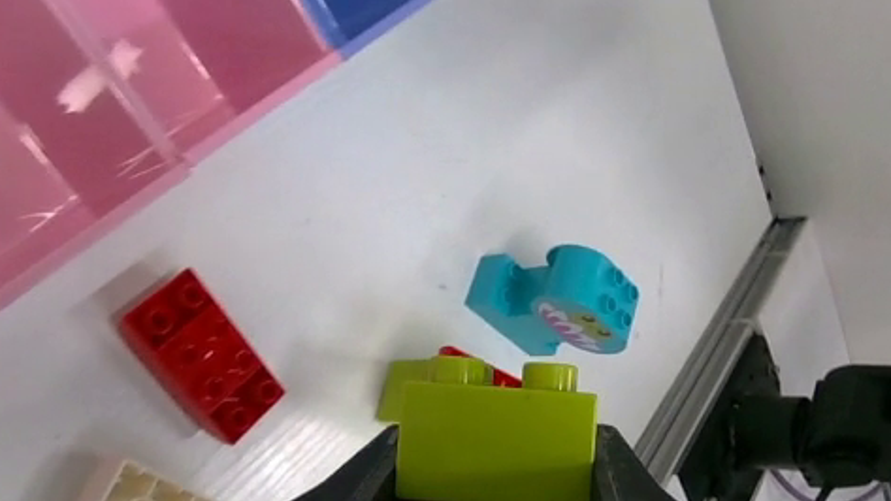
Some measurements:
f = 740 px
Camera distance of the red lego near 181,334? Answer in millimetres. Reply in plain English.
The distance between the lens and the red lego near 181,334 is 272 mm.
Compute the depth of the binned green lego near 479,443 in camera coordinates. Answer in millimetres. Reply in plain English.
The distance between the lens and the binned green lego near 479,443 is 120 mm.
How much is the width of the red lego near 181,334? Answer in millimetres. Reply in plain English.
Edge to edge, the red lego near 181,334 spans 33 mm.
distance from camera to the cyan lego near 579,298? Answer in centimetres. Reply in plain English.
The depth of the cyan lego near 579,298 is 36.8 cm.
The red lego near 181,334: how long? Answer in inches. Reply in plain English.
The real-world length of the red lego near 181,334 comes to approximately 2.4 in.
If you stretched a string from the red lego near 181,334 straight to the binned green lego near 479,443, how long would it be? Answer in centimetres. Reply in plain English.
Straight-line distance, the red lego near 181,334 to the binned green lego near 479,443: 19.3 cm.
